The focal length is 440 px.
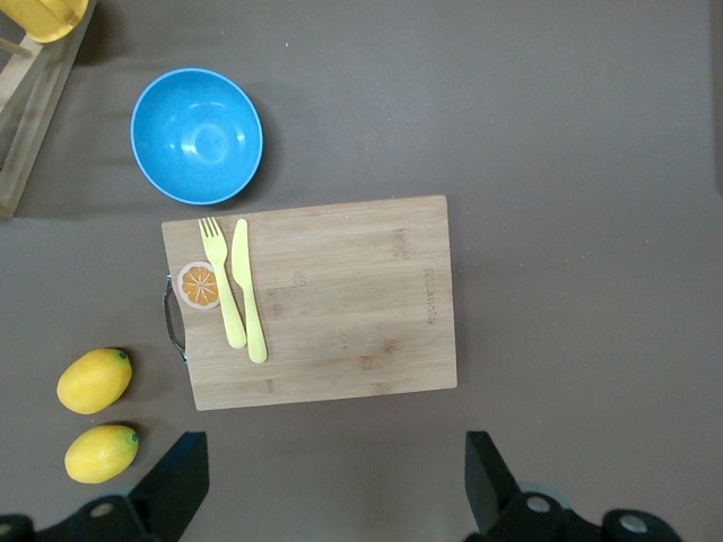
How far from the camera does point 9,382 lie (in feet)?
1.804

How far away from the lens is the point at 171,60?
0.480 meters

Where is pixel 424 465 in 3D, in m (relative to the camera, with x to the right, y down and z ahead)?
(0.078, 0.252, 0.579)

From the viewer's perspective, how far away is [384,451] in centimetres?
57.4

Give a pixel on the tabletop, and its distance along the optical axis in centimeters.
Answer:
(588, 136), 50.1 centimeters

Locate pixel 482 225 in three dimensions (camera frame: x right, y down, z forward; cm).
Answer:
(14.0, -6.0, 52.0)

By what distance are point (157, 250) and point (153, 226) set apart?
0.028 meters

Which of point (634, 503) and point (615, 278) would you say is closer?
point (615, 278)

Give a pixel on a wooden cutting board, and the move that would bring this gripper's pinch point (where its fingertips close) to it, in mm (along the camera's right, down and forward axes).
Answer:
(340, 298), offset (-19, -35, 356)

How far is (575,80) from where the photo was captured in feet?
1.606

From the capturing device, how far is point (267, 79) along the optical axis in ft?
1.592

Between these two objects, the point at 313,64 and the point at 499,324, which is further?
the point at 499,324

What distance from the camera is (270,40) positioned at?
18.80 inches

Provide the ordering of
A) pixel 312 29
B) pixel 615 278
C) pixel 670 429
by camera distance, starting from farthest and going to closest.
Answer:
pixel 670 429 → pixel 615 278 → pixel 312 29

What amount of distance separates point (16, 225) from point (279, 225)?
314 millimetres

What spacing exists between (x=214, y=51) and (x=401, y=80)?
209mm

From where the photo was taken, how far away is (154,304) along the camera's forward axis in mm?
533

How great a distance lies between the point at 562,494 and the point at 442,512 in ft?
0.539

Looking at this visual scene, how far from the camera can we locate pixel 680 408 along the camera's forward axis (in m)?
0.568
